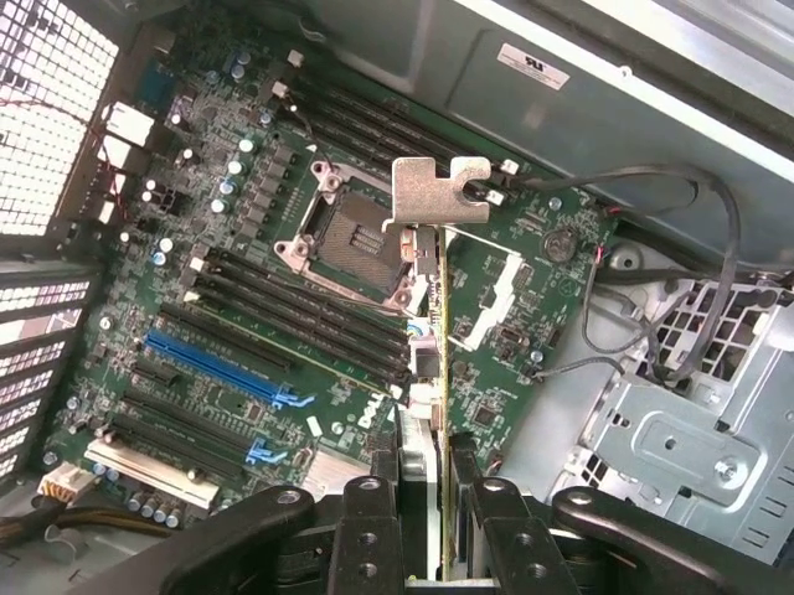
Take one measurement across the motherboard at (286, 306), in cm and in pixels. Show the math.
Physical size ≈ 29.0 cm
Edge pixels: (116, 227), (522, 415)
Size in the image = √((522 − 116)² + (415 − 227)²) = 447 px
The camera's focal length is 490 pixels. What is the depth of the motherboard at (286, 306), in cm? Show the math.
Depth = focal length × physical size / size in the image = 490 × 29.0 / 447 = 31.8 cm
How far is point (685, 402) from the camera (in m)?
0.250
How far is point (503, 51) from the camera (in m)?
0.202
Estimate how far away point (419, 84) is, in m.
0.283
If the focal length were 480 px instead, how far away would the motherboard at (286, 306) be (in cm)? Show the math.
Depth = focal length × physical size / size in the image = 480 × 29.0 / 447 = 31.1 cm
